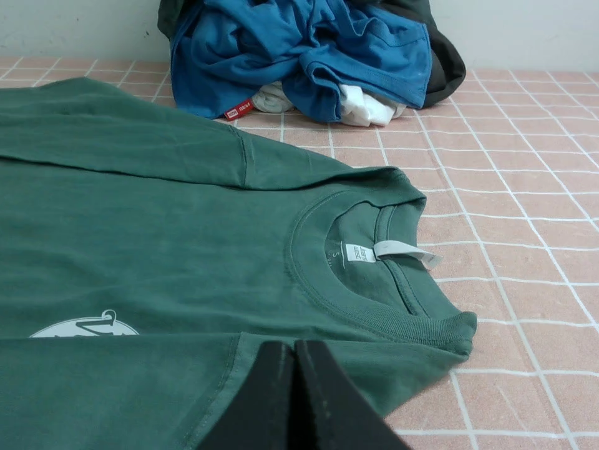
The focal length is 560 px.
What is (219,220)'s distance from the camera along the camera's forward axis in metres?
0.432

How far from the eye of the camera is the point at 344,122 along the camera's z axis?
0.581 metres

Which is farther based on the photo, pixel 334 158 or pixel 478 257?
pixel 334 158

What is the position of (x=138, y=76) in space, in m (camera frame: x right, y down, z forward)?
(-0.194, -0.179, 0.681)

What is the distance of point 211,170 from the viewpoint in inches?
19.14

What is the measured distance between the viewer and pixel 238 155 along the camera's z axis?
1.626 ft

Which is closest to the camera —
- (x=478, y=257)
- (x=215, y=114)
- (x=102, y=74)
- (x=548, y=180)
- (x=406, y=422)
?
(x=406, y=422)

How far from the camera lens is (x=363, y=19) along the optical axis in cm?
57.5

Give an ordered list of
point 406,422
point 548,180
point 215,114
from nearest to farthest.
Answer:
point 406,422
point 548,180
point 215,114

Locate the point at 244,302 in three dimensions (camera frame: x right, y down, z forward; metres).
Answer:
(-0.035, 0.049, 0.357)

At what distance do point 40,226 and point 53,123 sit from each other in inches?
5.97

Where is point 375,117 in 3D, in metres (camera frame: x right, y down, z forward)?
(0.076, -0.108, 0.577)

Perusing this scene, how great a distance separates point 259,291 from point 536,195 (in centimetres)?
26.0

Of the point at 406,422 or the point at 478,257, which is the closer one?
the point at 406,422

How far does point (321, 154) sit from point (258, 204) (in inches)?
3.62

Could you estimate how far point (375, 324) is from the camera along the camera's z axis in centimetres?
34.4

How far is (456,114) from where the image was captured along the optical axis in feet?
2.049

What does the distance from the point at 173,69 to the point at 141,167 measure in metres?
0.149

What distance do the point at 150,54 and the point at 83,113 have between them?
214 millimetres

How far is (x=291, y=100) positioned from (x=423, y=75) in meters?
0.139

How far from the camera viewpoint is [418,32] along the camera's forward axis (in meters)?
0.584

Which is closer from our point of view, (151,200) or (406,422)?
(406,422)

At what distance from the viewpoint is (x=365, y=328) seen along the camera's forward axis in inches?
13.42
